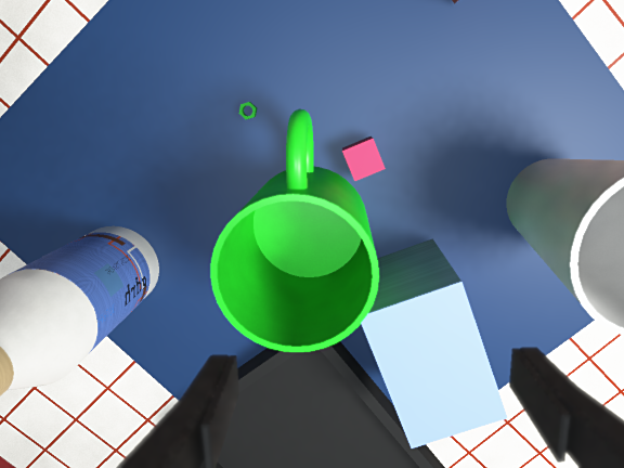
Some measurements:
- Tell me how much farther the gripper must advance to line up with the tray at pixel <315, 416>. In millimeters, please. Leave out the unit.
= 180
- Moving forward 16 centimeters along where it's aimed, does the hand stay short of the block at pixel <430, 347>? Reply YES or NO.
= NO.
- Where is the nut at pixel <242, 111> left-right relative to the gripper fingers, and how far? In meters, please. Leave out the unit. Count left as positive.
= 0.067
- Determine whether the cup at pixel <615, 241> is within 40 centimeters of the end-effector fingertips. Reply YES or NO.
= YES.
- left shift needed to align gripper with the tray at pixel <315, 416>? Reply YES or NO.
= YES.
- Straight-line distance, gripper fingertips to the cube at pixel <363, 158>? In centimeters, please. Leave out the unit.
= 16.6
